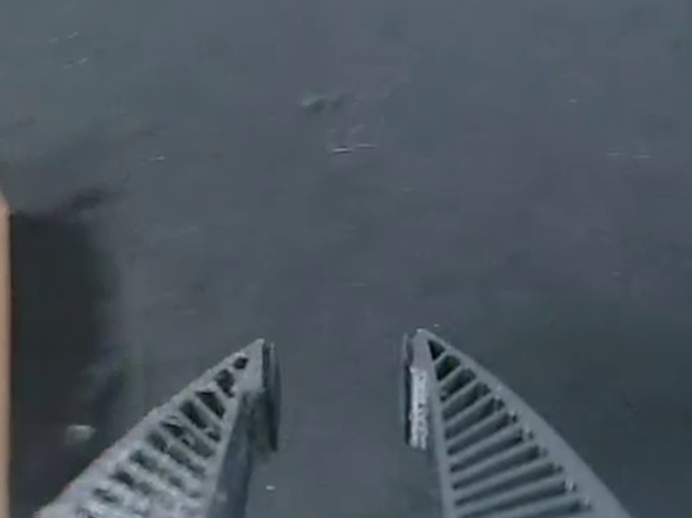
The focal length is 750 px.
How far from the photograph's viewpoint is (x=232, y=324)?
0.234 m

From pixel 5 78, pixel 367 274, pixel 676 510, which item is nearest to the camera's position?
pixel 676 510

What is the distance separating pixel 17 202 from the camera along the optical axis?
271 millimetres

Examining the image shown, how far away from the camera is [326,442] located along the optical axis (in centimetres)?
20.9

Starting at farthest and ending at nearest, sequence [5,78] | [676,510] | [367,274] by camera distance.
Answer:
[5,78], [367,274], [676,510]

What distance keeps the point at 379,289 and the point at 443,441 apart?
130 mm

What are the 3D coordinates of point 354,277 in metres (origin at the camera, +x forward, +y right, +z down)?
(0.237, 0.003, 0.006)

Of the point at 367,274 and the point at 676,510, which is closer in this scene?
the point at 676,510

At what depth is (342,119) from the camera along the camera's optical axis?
27.2cm

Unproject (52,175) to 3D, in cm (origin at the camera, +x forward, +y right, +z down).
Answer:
(27.6, -10.8, -3.1)

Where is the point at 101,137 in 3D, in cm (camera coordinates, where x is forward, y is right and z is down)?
(28.3, -9.2, -4.6)

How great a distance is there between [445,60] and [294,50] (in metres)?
0.059

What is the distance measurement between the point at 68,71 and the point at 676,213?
23.4cm

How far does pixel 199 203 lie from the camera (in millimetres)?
260

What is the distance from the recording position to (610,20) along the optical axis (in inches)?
11.08

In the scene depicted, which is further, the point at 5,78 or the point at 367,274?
the point at 5,78

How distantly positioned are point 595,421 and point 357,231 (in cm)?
9.3

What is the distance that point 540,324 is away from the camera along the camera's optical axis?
0.221 metres

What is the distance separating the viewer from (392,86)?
0.912 feet

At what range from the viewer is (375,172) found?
0.846ft

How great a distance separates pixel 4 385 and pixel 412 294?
125 mm

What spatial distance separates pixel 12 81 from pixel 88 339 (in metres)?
0.130

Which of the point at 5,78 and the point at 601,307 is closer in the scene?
the point at 601,307
